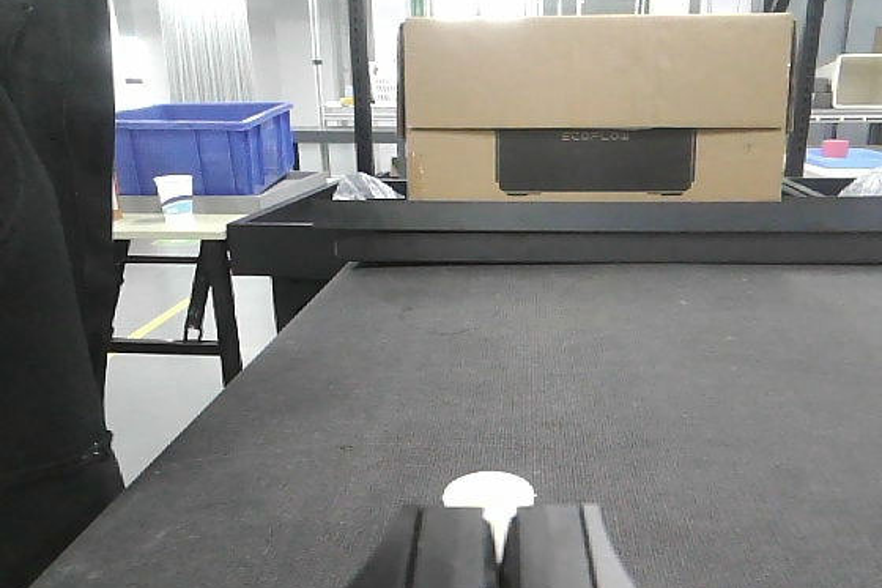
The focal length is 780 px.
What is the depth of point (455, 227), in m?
0.94
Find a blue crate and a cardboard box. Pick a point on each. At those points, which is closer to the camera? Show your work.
Blue crate: pixel (237, 147), depth ≈ 161.0 cm
Cardboard box: pixel (537, 107), depth ≈ 97.7 cm
Depths: 97.7 < 161.0
Answer: cardboard box
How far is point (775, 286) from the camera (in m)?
0.84
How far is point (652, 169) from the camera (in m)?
1.00
